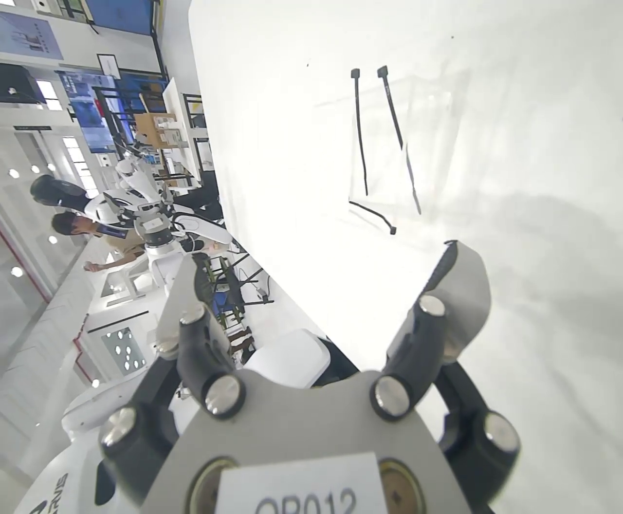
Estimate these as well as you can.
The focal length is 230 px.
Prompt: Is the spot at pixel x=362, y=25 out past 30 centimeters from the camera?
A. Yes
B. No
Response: B

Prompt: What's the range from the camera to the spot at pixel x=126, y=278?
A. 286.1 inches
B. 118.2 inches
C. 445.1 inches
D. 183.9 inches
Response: D

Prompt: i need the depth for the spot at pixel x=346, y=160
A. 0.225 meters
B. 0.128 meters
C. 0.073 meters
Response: A

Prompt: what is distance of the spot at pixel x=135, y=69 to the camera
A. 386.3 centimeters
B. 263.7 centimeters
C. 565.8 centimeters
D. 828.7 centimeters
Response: A

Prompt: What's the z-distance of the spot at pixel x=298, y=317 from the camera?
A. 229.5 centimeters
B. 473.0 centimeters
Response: A

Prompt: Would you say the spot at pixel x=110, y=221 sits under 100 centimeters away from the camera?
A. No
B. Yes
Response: A

